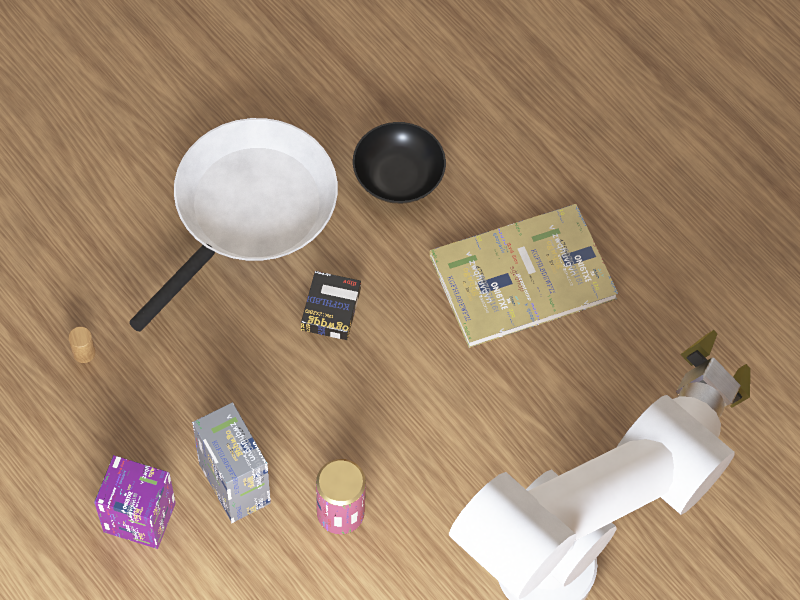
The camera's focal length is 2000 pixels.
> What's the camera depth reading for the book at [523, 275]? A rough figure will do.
The book at [523, 275] lies at roughly 290 cm from the camera.
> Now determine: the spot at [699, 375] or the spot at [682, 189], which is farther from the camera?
Comparing how far the spot at [699, 375] and the spot at [682, 189] are from the camera, the farther is the spot at [682, 189].
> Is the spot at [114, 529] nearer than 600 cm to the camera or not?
yes
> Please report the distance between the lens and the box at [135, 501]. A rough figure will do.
The depth of the box at [135, 501] is 263 cm.
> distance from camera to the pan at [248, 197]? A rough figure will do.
The pan at [248, 197] sits 296 cm from the camera.
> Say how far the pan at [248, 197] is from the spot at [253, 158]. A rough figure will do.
The direct distance between the pan at [248, 197] and the spot at [253, 158] works out to 7 cm.
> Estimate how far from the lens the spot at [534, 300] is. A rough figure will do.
The depth of the spot at [534, 300] is 289 cm.
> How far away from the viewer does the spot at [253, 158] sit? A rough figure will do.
The spot at [253, 158] lies at roughly 299 cm from the camera.
